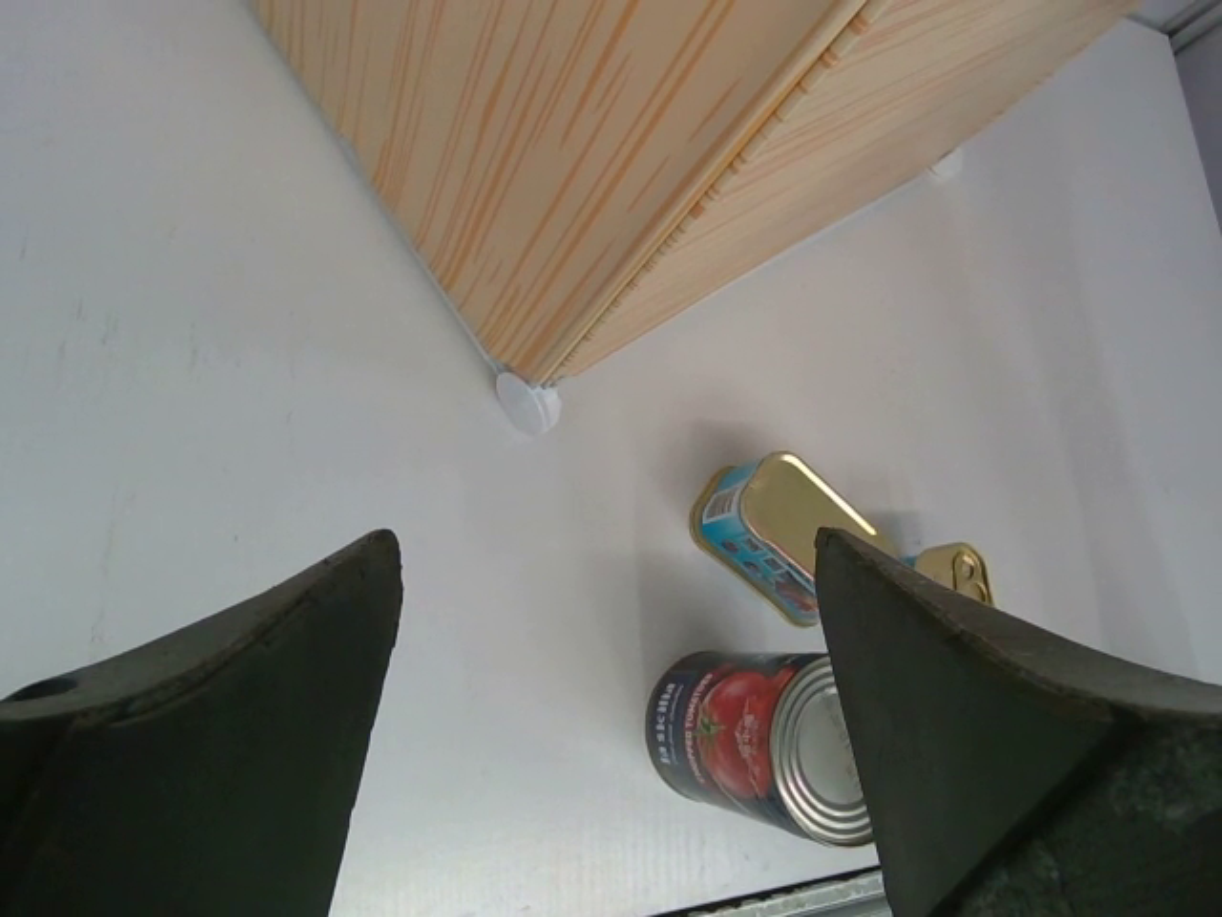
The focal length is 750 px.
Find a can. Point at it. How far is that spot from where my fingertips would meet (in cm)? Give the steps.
Where the fingertips would meet: at (605, 552), depth ≈ 14.9 cm
Can: at (745, 730), depth ≈ 29.3 cm
Ahead = object depth - fingertip depth = 29.3 - 14.9 = 14.4 cm
Right of the fingertips ≈ 5.3 cm
Down from the fingertips ≈ 8.8 cm
Total distance = sqrt(ahead^2 + right^2 + down^2) = sqrt(14.4^2 + 5.3^2 + 8.8^2) = 17.7 cm
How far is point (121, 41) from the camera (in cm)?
34.6
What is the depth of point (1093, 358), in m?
0.59
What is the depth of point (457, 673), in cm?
34.1
